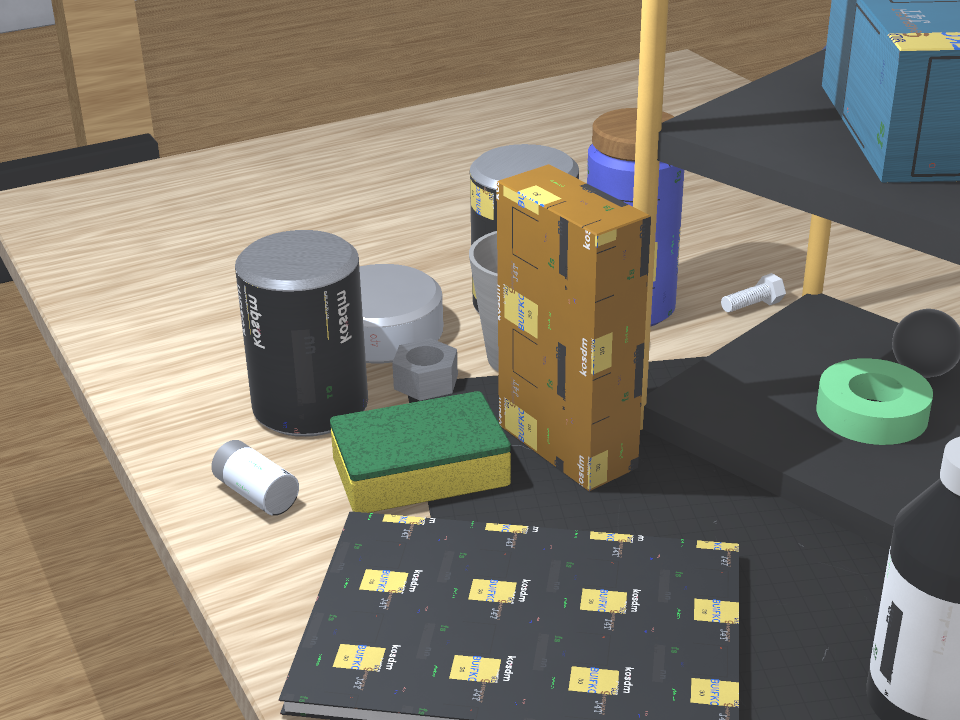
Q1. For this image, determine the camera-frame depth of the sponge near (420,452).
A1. 810 mm

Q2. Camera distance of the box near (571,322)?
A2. 783 mm

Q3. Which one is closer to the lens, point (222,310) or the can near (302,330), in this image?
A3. the can near (302,330)

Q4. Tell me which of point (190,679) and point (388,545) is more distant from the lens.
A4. point (190,679)

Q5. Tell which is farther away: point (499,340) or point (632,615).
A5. point (499,340)

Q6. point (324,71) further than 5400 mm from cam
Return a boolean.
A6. false

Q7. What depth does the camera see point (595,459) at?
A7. 816 mm

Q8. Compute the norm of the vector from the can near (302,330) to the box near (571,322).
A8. 164 mm

